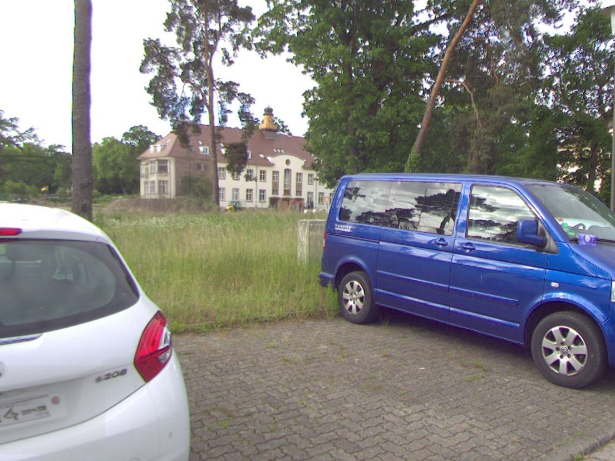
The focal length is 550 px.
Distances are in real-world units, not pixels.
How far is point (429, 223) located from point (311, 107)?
33.5 m

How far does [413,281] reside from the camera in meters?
6.36

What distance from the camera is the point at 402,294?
6555 millimetres

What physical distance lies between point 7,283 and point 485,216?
4.98 m

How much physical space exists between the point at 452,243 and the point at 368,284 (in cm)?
153

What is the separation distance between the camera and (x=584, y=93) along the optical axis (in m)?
45.0

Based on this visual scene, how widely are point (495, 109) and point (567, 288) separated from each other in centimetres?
3511

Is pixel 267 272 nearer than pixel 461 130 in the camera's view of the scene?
Yes

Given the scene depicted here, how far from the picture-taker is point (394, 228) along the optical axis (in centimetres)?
672

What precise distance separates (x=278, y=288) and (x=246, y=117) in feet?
142

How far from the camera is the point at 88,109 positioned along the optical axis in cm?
1466

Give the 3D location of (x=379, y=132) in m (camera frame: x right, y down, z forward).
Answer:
(4.80, -6.19, 35.94)

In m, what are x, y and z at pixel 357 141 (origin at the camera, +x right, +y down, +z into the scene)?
(3.79, -6.37, 40.82)

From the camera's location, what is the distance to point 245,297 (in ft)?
24.8

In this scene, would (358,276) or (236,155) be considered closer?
(358,276)

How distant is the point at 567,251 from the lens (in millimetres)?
4894

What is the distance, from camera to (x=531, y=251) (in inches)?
203

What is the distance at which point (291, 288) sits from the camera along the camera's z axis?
8.30 meters

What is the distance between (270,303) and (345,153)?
3218 centimetres

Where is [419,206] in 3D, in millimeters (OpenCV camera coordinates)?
(1336, -274, 6440)

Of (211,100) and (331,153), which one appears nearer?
(331,153)

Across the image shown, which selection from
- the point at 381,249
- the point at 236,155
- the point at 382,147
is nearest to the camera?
the point at 381,249

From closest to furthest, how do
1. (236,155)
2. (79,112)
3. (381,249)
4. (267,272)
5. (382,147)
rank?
(381,249)
(267,272)
(79,112)
(382,147)
(236,155)
